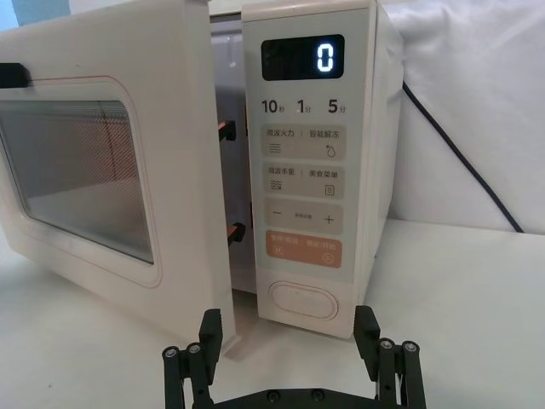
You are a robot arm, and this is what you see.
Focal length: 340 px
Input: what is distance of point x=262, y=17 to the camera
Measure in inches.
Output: about 8.0 inches
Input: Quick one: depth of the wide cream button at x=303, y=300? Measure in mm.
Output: about 265 millimetres
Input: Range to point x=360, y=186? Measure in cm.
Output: about 21.7 centimetres
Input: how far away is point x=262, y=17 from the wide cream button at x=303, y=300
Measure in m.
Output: about 0.202 metres
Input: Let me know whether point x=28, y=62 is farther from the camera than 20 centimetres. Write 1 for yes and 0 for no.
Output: 1
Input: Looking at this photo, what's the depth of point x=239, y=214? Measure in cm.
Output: about 26.7 centimetres
